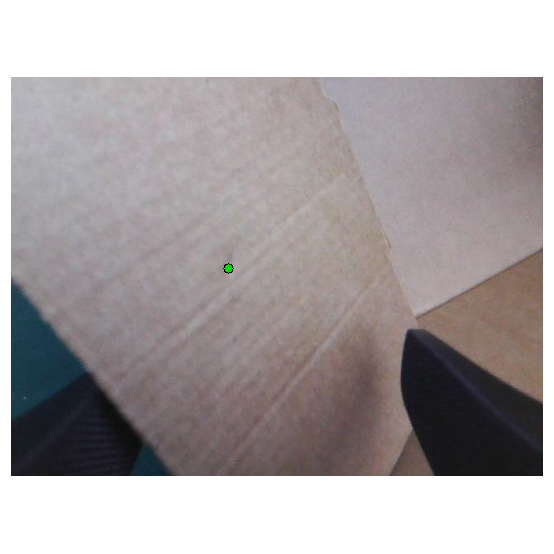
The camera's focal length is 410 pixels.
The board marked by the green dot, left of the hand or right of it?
left

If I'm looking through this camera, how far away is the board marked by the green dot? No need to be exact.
around 10 cm

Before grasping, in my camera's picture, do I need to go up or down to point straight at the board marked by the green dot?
up

